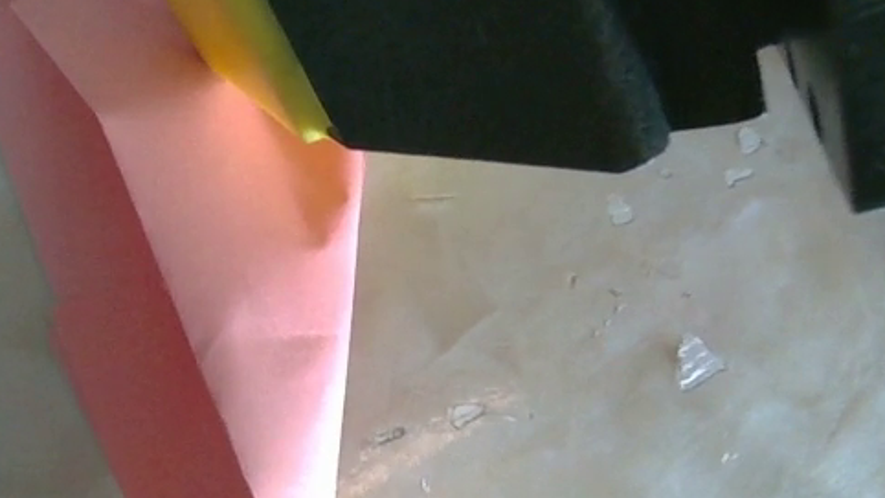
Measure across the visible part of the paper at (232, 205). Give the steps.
True size ≈ 4.9 cm
Endpoints: (46, 266), (364, 163)
Apparent size = √((364 - 46)² + (266 - 163)²) = 334 px
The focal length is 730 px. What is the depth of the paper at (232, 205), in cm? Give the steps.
Distance from the camera = focal length · true size / apparent size = 730 · 4.9 / 334 = 10.7 cm
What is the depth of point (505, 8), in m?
0.068
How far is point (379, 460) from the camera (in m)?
0.127
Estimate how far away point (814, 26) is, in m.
0.061
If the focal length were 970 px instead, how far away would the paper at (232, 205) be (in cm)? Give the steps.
Distance from the camera = focal length · true size / apparent size = 970 · 4.9 / 334 = 14.2 cm
